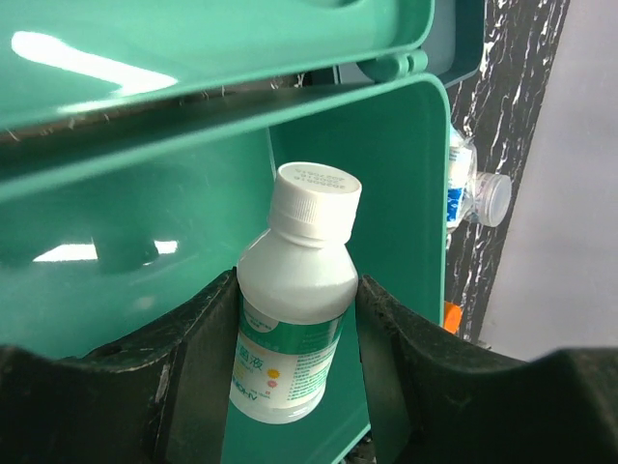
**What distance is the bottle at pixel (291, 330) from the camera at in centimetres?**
13 cm

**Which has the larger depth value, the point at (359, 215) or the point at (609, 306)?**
the point at (609, 306)

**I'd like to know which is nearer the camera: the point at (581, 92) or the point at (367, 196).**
the point at (367, 196)

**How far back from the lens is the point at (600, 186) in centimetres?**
58 cm

